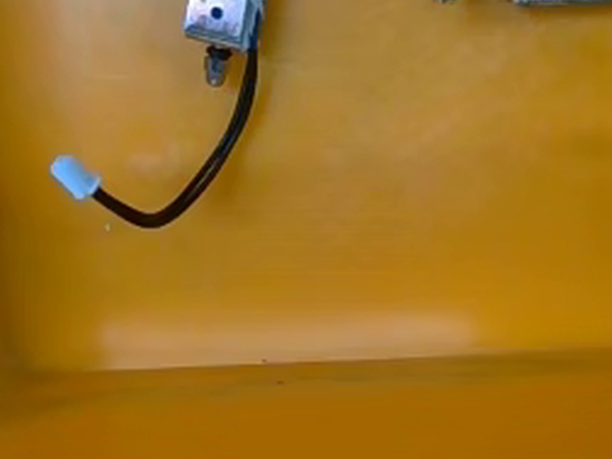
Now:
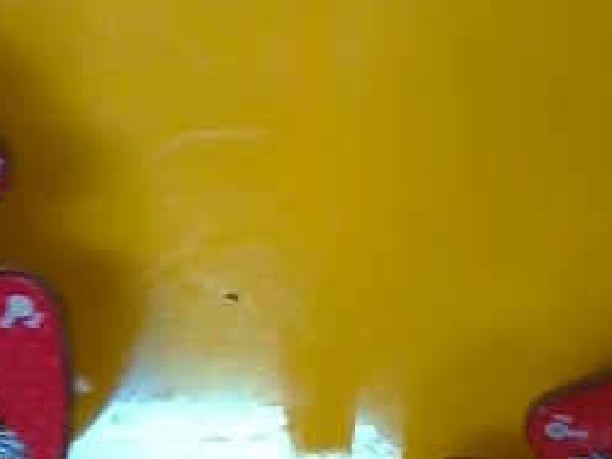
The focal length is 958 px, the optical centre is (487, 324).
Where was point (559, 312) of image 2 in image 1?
out of view
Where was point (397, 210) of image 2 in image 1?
out of view
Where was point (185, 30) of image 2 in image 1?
out of view
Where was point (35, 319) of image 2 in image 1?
out of view
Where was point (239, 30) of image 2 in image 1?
out of view
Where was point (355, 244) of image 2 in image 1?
out of view
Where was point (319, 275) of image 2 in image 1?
out of view
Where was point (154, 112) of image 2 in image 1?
out of view
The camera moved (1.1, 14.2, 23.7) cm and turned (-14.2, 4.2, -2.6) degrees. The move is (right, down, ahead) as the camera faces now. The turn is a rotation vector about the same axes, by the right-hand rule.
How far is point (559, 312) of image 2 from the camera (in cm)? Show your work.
In image 1: out of view, so can't triangulate
Depth ~ 11.3 cm
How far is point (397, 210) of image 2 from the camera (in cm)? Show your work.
In image 1: out of view, so can't triangulate
Depth ~ 10.6 cm
